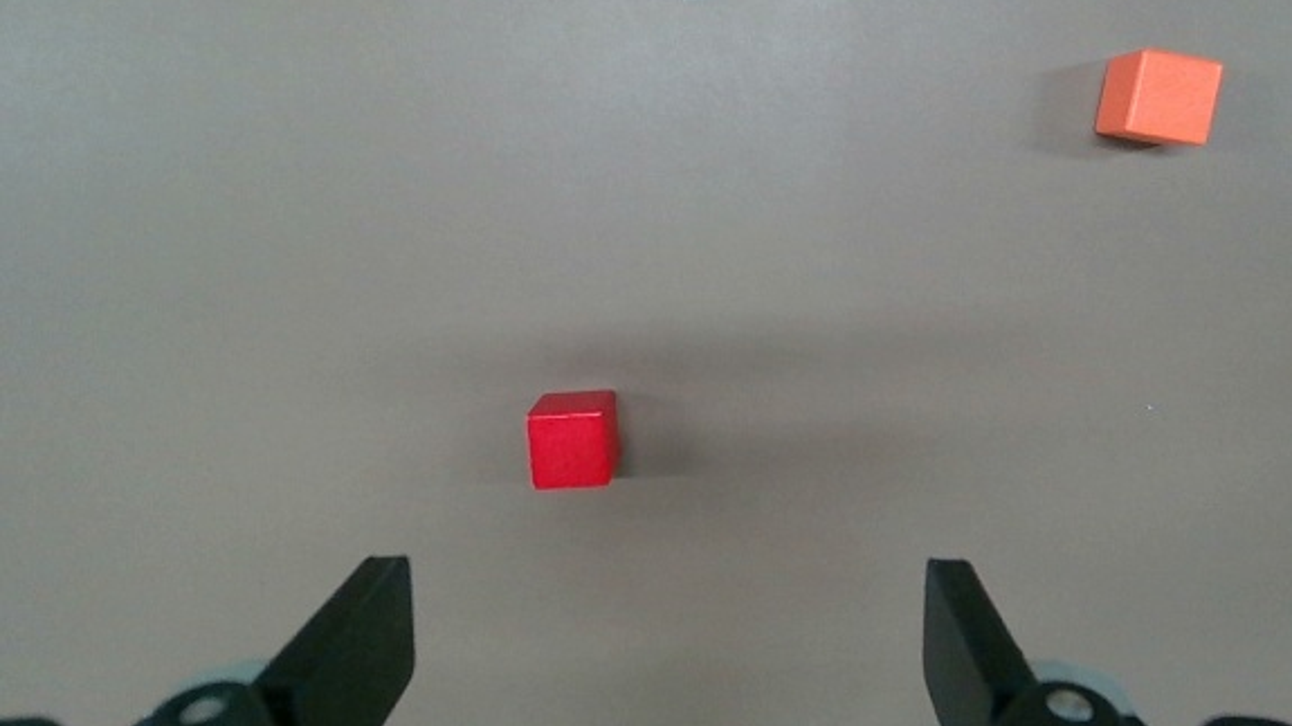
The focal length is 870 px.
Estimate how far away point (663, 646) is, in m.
0.60
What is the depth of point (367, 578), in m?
0.14
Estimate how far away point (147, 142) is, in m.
0.56
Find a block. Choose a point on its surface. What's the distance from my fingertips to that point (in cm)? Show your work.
Where the fingertips would meet: at (671, 579), depth ≈ 16.4 cm
Block: at (1160, 95), depth ≈ 51.6 cm
Ahead = object depth − fingertip depth = 51.6 − 16.4 = 35.2 cm
Right of the fingertips ≈ 26.9 cm
Down from the fingertips ≈ -15.5 cm
Total distance = √(ahead² + right² + down²) = √(35.2² + 26.9² + (-15.5)²) = 46.9 cm
